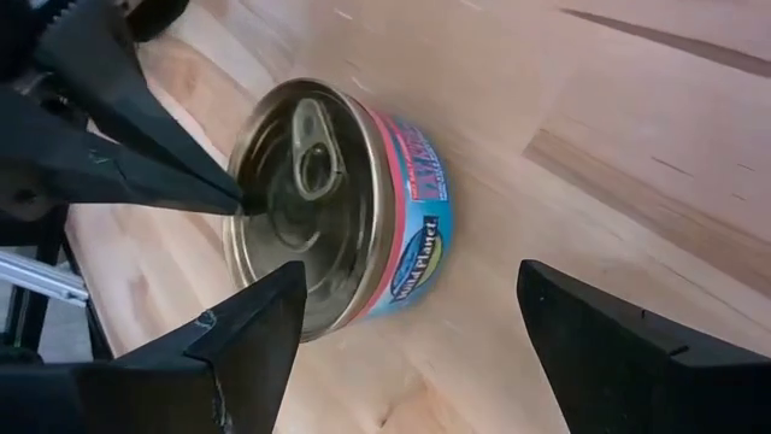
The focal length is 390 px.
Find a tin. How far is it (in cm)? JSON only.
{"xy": [335, 169], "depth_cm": 12.7}
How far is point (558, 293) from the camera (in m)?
0.087
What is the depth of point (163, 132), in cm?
14.4
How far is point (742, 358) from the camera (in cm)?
5.9
